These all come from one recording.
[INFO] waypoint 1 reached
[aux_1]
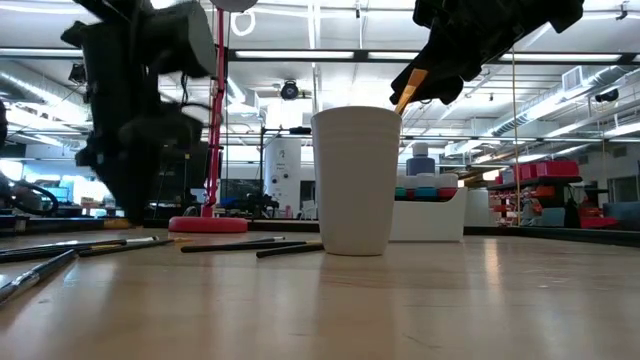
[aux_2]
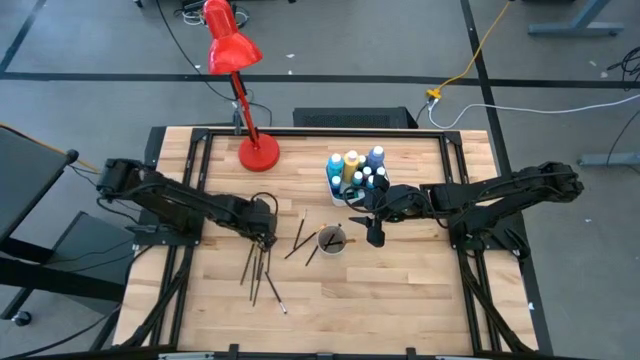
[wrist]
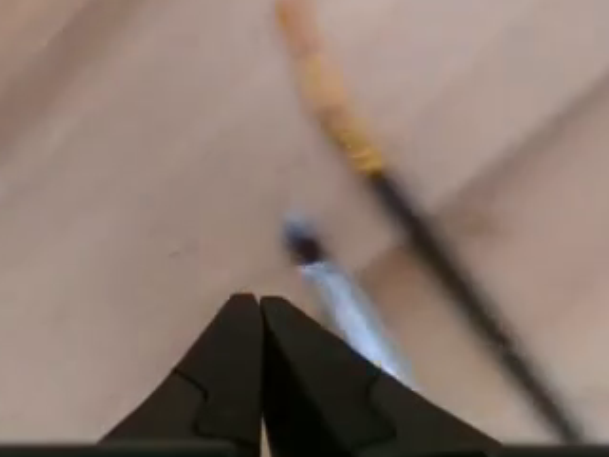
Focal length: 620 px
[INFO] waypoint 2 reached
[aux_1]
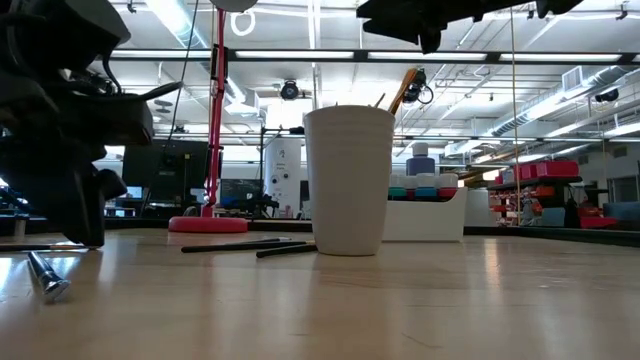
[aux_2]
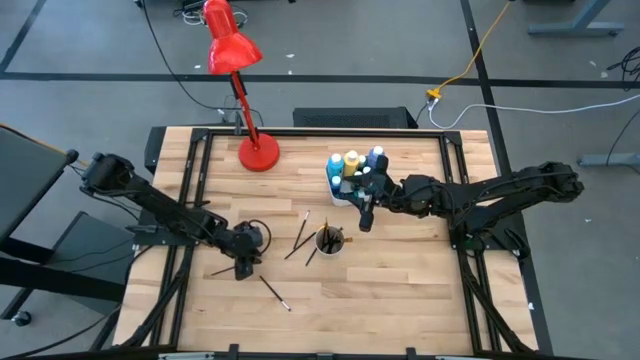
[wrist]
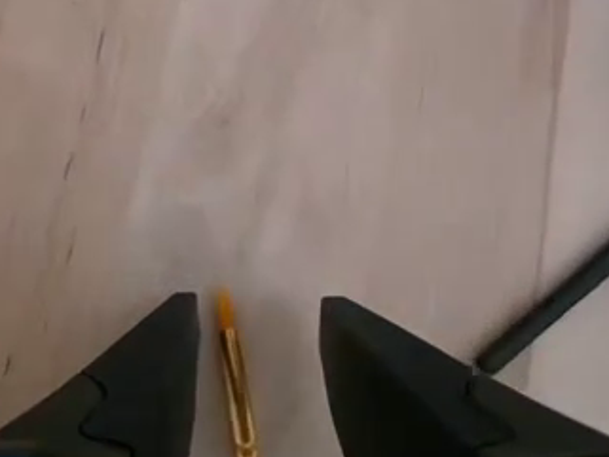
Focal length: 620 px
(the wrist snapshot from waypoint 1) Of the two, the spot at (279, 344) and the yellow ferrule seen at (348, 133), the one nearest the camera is the spot at (279, 344).
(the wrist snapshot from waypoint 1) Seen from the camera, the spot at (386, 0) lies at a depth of 12.6 cm.
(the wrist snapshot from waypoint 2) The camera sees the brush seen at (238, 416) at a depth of 9.8 cm.
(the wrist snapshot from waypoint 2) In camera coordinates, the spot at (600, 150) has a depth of 13.5 cm.
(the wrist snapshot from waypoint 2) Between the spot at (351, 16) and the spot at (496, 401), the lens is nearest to the spot at (496, 401).
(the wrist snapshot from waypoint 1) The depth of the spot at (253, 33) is 12.1 cm.
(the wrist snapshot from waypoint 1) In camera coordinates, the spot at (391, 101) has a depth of 13.0 cm.
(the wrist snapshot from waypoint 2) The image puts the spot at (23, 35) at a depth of 8.7 cm.
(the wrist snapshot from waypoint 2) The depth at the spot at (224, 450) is 9.7 cm.
